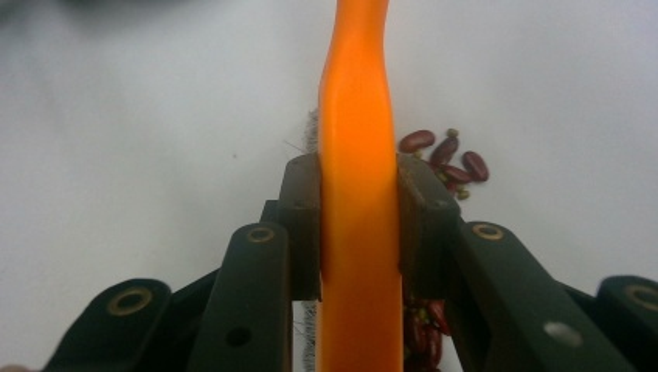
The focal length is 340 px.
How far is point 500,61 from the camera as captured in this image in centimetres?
16.5

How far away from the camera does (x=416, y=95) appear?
0.167m

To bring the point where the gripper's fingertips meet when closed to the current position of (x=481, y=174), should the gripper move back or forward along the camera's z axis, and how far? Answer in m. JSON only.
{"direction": "forward", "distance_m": 0.039}

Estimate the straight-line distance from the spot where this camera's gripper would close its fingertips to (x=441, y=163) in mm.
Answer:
63

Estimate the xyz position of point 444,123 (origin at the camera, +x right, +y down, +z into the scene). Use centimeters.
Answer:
(5.6, -3.0, 16.2)

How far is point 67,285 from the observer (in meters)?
0.174

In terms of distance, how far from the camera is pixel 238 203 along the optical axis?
16.9 centimetres

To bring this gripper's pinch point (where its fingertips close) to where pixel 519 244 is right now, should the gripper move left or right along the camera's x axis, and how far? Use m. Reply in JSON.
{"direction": "right", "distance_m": 0.030}

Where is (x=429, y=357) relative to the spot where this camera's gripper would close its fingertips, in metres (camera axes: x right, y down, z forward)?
(0.032, 0.064, 0.025)

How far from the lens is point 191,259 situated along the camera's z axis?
0.546 ft

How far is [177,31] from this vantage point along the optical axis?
0.200m

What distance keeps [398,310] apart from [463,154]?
94 millimetres

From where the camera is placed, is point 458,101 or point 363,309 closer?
point 363,309

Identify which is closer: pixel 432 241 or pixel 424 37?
pixel 432 241

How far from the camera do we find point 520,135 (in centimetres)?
15.5

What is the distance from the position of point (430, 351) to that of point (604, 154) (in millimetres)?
115

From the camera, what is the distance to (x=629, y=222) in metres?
0.140

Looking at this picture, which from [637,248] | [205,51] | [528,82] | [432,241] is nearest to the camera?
[432,241]

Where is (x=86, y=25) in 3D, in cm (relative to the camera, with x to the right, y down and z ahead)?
(-15.4, -10.2, 21.3)

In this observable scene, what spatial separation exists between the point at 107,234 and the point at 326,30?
0.526ft

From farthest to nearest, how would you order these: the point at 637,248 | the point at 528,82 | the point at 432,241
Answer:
the point at 528,82, the point at 637,248, the point at 432,241

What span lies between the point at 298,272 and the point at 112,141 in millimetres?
168

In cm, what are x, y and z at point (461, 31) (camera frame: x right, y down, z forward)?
(6.8, -7.9, 17.2)

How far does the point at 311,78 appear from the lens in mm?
179

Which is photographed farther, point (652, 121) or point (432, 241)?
point (652, 121)

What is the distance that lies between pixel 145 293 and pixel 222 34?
0.570 ft

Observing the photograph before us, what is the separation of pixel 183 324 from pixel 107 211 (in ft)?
0.489
